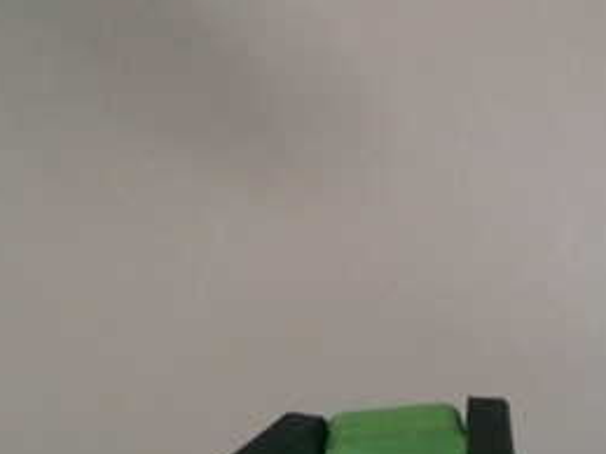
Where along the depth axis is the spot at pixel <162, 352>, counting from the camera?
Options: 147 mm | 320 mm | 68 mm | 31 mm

320 mm

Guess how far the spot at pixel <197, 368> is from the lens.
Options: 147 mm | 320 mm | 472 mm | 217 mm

320 mm

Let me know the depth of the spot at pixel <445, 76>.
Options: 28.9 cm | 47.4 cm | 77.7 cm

28.9 cm

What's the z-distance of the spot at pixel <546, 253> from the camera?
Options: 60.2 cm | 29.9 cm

29.9 cm

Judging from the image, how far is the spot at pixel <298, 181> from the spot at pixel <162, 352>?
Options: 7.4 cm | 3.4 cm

7.4 cm

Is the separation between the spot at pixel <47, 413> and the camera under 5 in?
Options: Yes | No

No

